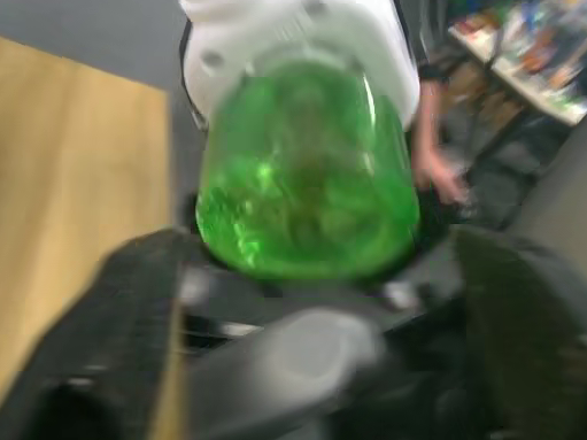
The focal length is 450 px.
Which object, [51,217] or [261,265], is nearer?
[261,265]

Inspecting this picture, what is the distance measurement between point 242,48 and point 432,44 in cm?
4.9

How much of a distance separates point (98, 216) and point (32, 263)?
2.72 inches

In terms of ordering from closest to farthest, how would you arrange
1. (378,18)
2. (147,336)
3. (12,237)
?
(147,336) < (378,18) < (12,237)

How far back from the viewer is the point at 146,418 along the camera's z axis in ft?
0.22

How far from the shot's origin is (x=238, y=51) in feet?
0.32

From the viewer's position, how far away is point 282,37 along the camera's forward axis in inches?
3.73

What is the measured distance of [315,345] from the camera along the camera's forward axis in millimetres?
383

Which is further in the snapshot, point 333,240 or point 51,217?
point 51,217

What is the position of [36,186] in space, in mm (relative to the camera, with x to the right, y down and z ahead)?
(-211, -27, 363)

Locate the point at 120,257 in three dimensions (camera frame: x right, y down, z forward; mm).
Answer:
(-30, 6, 77)

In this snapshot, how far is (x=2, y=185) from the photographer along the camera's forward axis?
1.140ft

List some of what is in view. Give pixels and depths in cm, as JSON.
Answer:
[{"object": "green bottle", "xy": [306, 171], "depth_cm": 8.8}]

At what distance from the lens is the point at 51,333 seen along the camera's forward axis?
0.06 meters

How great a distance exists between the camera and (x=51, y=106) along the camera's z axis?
438 millimetres

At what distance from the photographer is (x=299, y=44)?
95 mm

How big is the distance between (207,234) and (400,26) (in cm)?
6.3

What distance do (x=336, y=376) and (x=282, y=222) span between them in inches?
11.63
